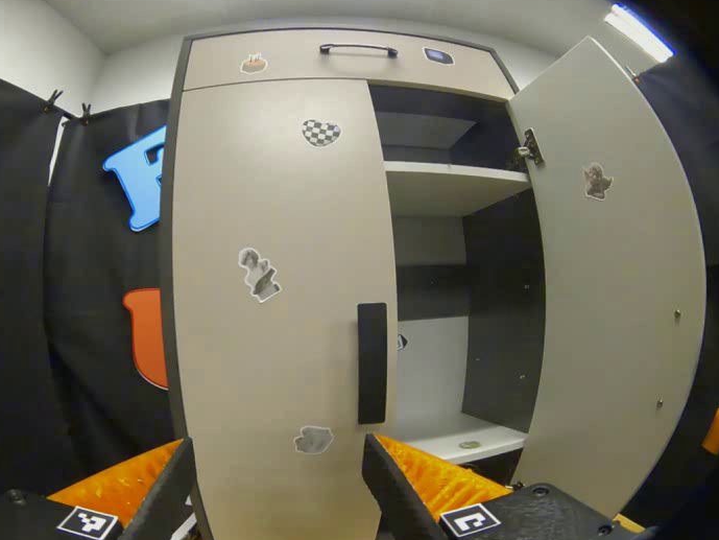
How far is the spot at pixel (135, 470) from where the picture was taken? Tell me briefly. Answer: Maybe 8.4 centimeters.
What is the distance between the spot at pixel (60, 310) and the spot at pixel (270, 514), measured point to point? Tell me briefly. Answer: Close to 83.8 centimeters.
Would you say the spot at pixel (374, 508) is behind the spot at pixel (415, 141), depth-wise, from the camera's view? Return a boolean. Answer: False
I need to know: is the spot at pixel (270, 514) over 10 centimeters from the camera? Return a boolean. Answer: True
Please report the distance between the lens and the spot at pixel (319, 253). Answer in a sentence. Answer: It's 36.9 centimeters away.
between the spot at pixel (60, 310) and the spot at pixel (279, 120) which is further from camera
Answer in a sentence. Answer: It's the spot at pixel (60, 310).
